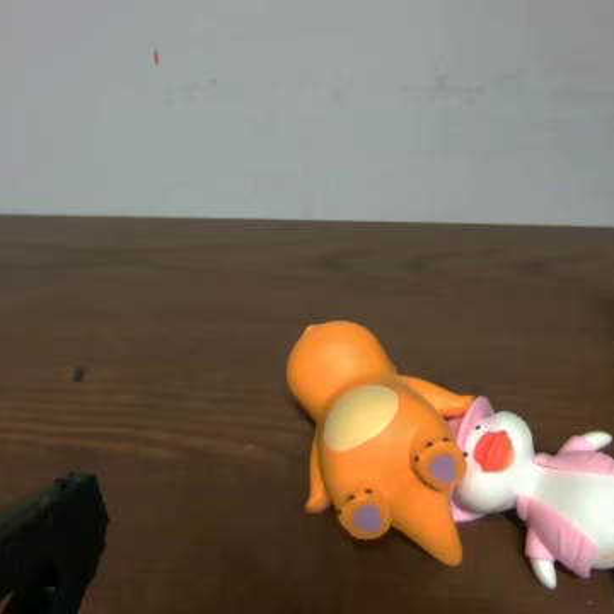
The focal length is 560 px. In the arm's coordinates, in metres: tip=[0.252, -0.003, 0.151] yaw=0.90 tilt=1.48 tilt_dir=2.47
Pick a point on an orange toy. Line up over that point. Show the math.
Orange toy: pixel (389, 468)
Going straight down, the gripper lands: below the picture
Error right in the picture ≈ 0.017 m
Error up in the picture ≈ 0.108 m
Picture right, in the arm's axes = (cos(yaw), sin(yaw)) = (cos(0.90), sin(0.90)) = (0.622, 0.783)
Picture up, in the arm's axes = (-sin(yaw), cos(yaw)) = (-0.783, 0.622)
Move = error right * picture right + error up * picture up = 0.017 * (0.622, 0.783) + 0.108 * (-0.783, 0.622) = (-0.074, 0.080) m
New position = tip + move = (0.252, -0.003) + (-0.074, 0.080) = (0.178, 0.077) m
Distance to move = sqrt((-0.074)^2 + 0.080^2) = 0.109 m
Lined up to begin with (within 0.02 m)? 0.109 >= 0.02, so no
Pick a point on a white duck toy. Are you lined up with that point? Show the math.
White duck toy: pixel (567, 488)
Going straight down, the gripper lands: below the picture
Error right in the picture ≈ 0.102 m
Error up in the picture ≈ 0.113 m
Picture right, in the arm's axes = (cos(yaw), sin(yaw)) = (cos(0.90), sin(0.90)) = (0.622, 0.783)
Picture up, in the arm's axes = (-sin(yaw), cos(yaw)) = (-0.783, 0.622)
Move = error right * picture right + error up * picture up = 0.102 * (0.622, 0.783) + 0.113 * (-0.783, 0.622) = (-0.025, 0.150) m
New position = tip + move = (0.252, -0.003) + (-0.025, 0.150) = (0.227, 0.147) m
Distance to move = sqrt((-0.025)^2 + 0.150^2) = 0.152 m
Lined up (within 0.02 m)? 0.152 >= 0.02, so no
